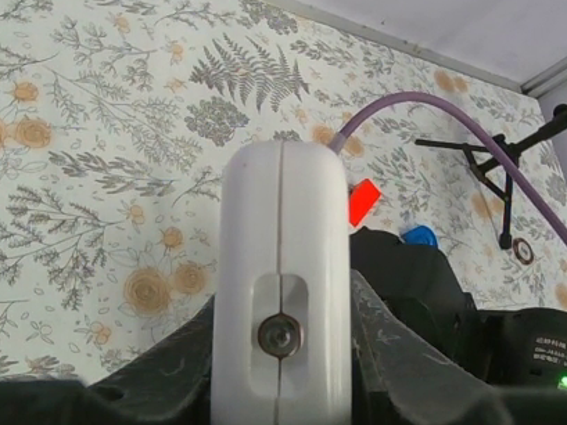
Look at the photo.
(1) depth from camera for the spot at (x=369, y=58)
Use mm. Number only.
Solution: 799
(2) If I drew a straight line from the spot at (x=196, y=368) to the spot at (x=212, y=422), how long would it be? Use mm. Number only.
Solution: 13
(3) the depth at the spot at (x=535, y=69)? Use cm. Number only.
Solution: 101.4
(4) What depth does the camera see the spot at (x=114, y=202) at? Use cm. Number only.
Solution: 51.2
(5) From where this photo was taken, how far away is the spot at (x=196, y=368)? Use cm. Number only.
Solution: 8.4
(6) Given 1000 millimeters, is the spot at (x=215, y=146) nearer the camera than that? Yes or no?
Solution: Yes.
